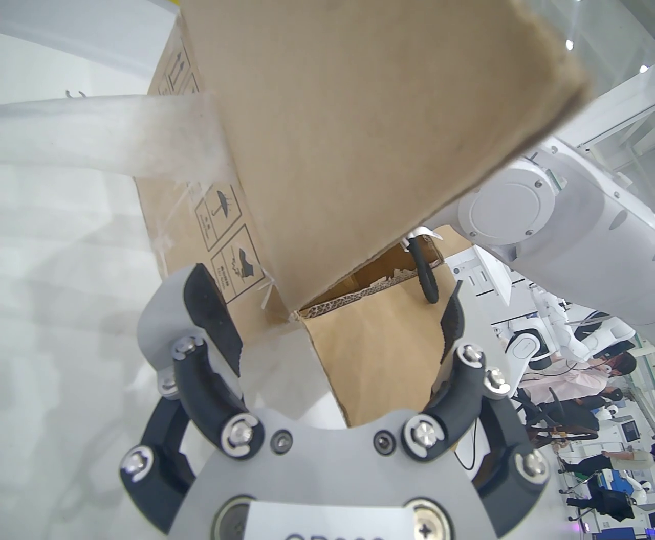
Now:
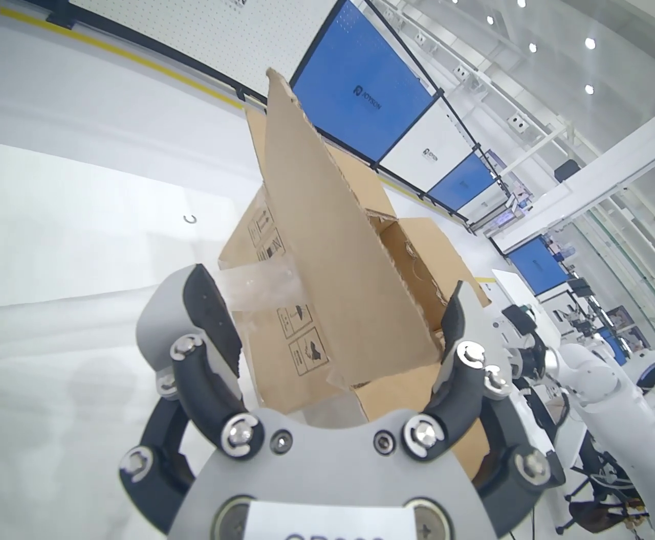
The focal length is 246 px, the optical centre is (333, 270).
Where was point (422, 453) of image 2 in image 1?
on the gripper
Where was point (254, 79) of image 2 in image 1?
out of view
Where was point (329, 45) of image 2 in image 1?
out of view
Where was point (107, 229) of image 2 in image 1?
out of view
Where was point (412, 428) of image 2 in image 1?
on the gripper
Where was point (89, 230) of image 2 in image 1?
out of view
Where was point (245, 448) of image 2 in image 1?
on the gripper
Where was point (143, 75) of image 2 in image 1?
out of view
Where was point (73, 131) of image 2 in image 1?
out of view
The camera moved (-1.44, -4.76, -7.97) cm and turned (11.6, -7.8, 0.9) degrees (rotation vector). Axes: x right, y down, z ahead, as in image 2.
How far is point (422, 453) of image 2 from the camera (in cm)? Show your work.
Match in image 1: it moves with the camera, so can't triangulate
Estimated depth ≈ 5.5 cm
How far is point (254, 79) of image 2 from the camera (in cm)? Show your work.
Match in image 1: out of view, so can't triangulate
Estimated depth ≈ 191.0 cm
